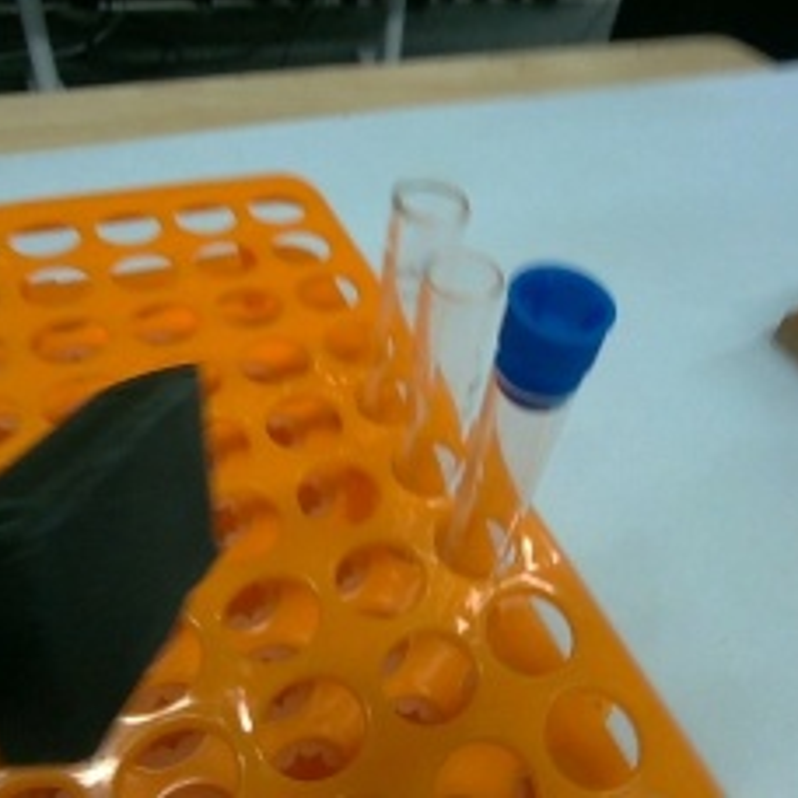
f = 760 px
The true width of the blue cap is 0.6 in.
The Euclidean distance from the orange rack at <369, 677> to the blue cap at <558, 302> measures 3.0 in.
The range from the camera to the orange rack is 5.4 in.
